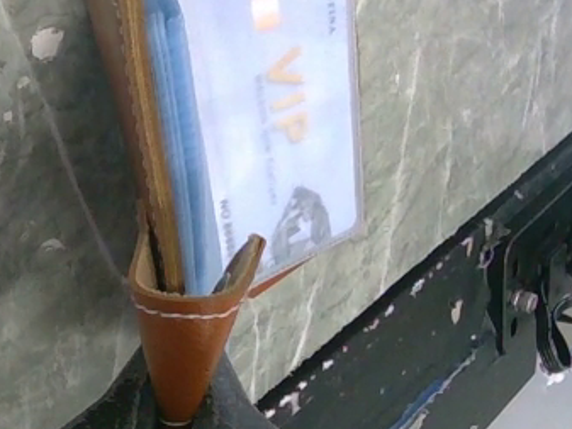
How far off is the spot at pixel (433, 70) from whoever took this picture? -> 11.2 inches
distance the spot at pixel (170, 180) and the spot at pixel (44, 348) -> 2.6 inches
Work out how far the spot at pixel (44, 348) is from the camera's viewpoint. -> 6.9 inches
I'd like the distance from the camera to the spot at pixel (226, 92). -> 7.3 inches
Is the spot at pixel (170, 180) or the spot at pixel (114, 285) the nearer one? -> the spot at pixel (170, 180)
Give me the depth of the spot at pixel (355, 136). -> 8.8 inches
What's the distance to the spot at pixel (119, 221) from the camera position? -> 7.3 inches
